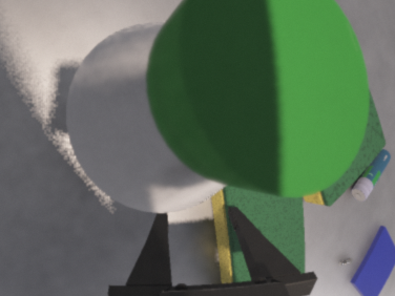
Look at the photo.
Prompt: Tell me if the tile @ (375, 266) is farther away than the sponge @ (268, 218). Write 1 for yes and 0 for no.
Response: 1

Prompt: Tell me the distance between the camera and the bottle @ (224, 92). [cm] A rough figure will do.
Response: 3 centimetres

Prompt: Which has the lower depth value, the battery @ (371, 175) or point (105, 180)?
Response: point (105, 180)

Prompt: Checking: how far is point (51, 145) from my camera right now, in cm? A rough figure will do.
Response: 17 centimetres

